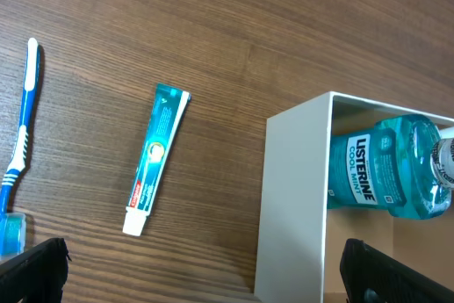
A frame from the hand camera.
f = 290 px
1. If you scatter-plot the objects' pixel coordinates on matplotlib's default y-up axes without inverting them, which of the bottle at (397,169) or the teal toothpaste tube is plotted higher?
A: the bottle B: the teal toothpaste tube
A: the bottle
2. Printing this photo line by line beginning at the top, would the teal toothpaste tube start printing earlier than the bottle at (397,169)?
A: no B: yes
B: yes
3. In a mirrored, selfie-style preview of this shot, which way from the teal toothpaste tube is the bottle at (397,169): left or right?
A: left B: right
A: left
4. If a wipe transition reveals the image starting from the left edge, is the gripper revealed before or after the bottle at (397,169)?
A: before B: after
A: before
